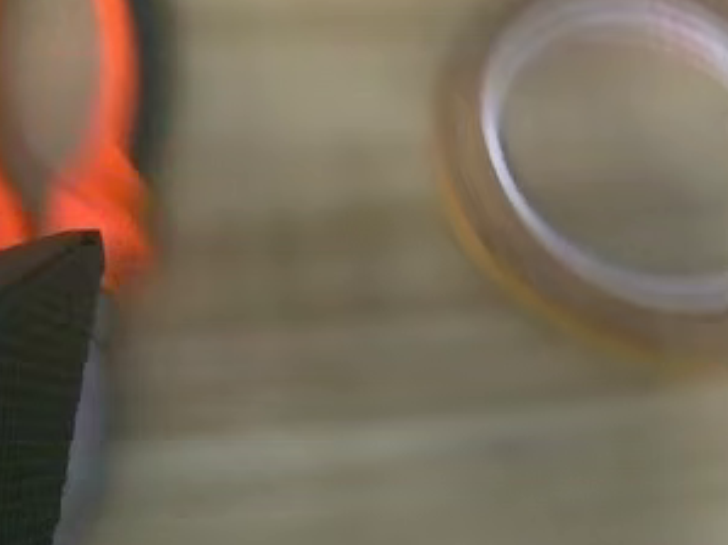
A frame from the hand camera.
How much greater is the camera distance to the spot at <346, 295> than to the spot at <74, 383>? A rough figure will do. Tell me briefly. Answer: Around 11 cm deeper.
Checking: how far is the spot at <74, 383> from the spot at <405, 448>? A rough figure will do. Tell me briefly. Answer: Around 11 cm.
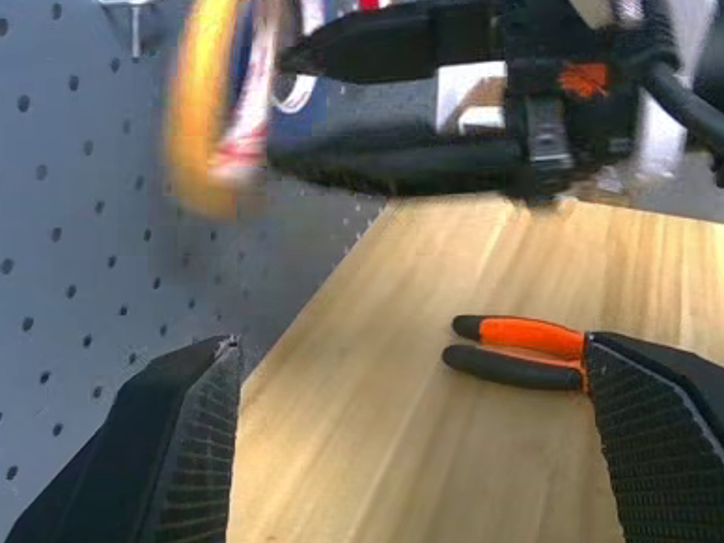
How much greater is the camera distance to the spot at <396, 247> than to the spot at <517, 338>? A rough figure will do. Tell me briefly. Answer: Around 9 cm deeper.
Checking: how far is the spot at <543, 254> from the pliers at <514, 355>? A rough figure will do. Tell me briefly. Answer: Around 11 cm.
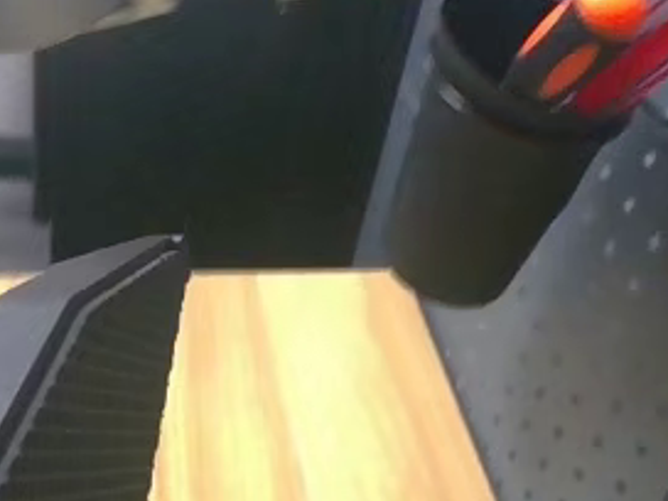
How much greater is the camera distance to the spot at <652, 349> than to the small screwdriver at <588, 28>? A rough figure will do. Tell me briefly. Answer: Around 11 cm deeper.
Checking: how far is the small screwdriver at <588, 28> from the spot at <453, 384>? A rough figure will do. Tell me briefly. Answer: Around 34 cm.
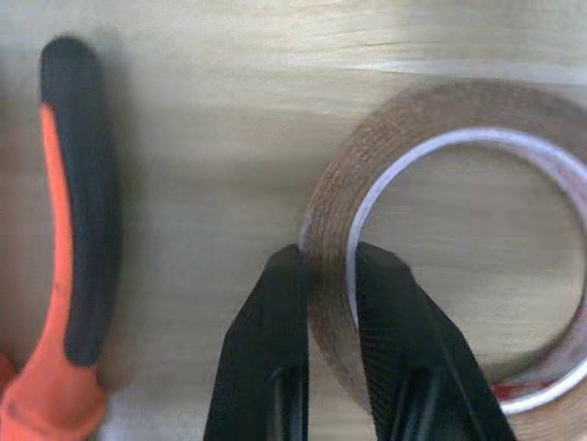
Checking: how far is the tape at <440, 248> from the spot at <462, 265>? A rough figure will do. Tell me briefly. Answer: Around 1 cm.
